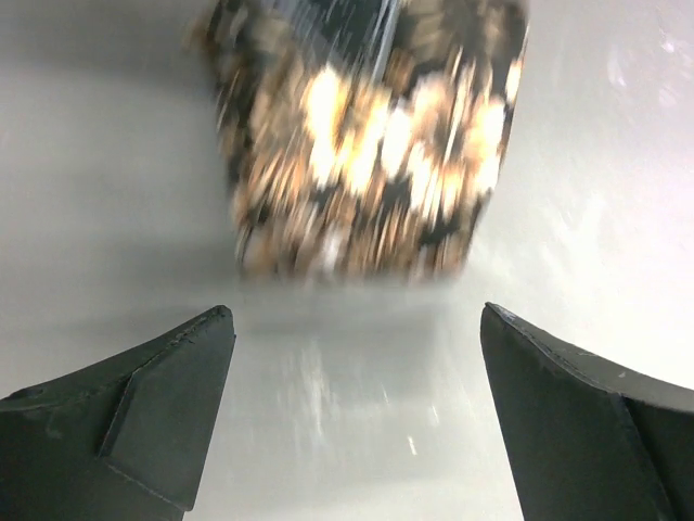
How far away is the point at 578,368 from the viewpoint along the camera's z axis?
0.291 feet

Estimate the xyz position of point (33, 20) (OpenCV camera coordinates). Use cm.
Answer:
(-10.0, -7.5, 13.2)

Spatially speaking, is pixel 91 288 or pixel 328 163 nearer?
pixel 328 163

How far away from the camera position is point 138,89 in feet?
0.459

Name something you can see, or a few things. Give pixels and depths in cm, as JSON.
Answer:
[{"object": "blurred coil", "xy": [369, 141], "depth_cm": 10.6}]

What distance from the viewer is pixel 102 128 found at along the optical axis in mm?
141

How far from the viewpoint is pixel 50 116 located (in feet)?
0.452

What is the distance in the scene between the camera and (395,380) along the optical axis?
177mm

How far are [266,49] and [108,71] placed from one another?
7.3 centimetres

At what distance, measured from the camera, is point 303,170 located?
4.21 inches

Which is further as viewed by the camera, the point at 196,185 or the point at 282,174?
the point at 196,185

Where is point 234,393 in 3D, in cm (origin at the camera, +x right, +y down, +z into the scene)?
(-4.7, 5.3, 16.8)

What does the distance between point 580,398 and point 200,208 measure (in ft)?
0.424

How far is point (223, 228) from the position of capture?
0.505 ft

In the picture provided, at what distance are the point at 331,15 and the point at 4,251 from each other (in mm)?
136

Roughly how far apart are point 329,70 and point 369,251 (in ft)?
0.156

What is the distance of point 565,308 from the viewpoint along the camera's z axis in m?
0.182

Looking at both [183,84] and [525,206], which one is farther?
[525,206]
